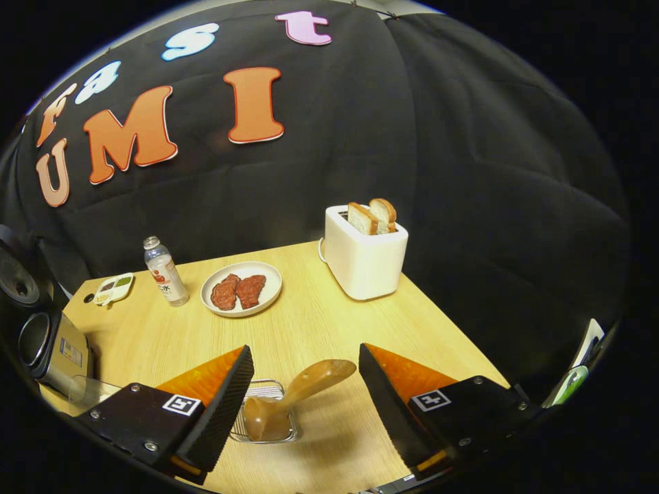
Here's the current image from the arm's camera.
Along the camera's viewing axis, the wooden table @ (307, 316) is 42 centimetres out.
Between the small bottle @ (163, 264) and the wooden table @ (307, 316), the distance is 34 centimetres.
Ranking point (309, 351) and the white toaster @ (365, 258) by depth, the farther comes out as the white toaster @ (365, 258).
